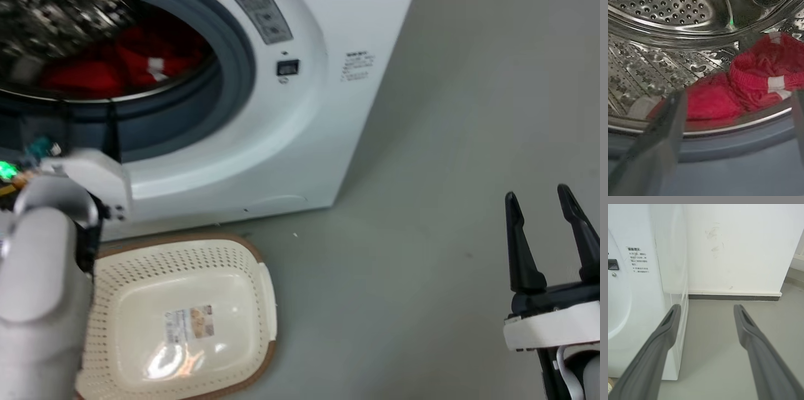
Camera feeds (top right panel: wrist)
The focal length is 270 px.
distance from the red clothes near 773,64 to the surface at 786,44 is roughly 6.4 centimetres
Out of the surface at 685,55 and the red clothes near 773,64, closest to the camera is the red clothes near 773,64.
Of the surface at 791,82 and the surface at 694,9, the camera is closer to the surface at 791,82.
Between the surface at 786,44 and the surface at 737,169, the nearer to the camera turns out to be the surface at 737,169.
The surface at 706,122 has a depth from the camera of 27.5 centimetres.
